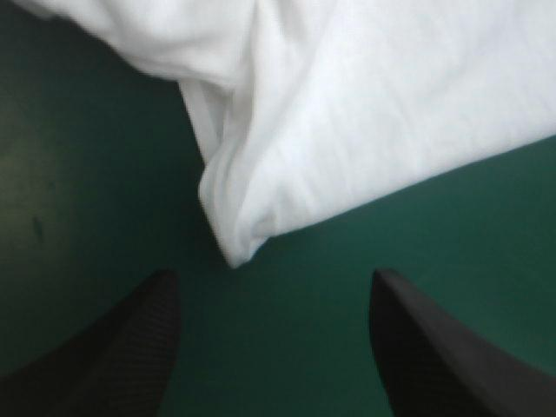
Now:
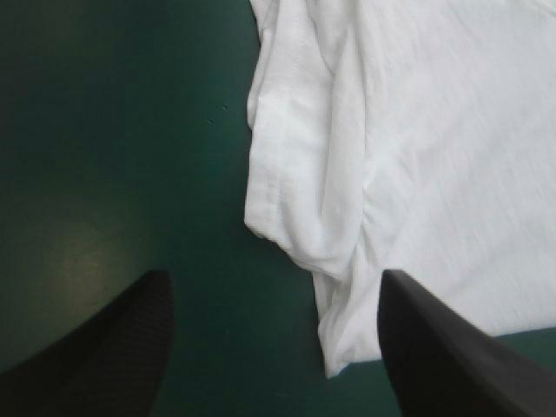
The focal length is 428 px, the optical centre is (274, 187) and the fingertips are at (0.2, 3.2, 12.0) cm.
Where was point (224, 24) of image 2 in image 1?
out of view
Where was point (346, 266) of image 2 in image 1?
[239, 58]
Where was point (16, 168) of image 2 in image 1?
out of view
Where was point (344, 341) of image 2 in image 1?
[252, 204]
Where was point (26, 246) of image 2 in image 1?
out of view
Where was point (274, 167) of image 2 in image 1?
out of view
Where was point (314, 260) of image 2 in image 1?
[167, 47]
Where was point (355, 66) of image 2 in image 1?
out of view
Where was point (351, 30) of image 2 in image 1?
out of view
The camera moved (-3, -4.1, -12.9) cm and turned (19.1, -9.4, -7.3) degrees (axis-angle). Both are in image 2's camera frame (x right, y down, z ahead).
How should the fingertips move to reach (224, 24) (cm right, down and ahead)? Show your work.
Same point in image 1: out of view, so can't triangulate
Depth ≈ 28.1 cm
Right of the camera = (x - centre x) * depth / focal length = (224 - 274) * 28.1 / 428 = -3.3 cm
Down from the camera = (y - centre y) * depth / focal length = (24 - 187) * 28.1 / 428 = -10.7 cm
From the fingertips = (right, down, depth) - fingertips = (-3.3, -10.7, 28.1) - (0.2, 3.2, 12.0) = (-3.5, -13.9, 16.1) cm
Between the fingers? no
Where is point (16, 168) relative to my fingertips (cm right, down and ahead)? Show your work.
Same point in image 1: out of view, so can't triangulate
Depth ≈ 27.3 cm
Right of the camera ≈ -16.2 cm
Down from the camera ≈ -1.2 cm
From the fingertips = (right, down, depth) - fingertips = (-16.2, -1.2, 27.3) - (0.2, 3.2, 12.0) = (-16.4, -4.4, 15.3) cm
Between the fingers? no
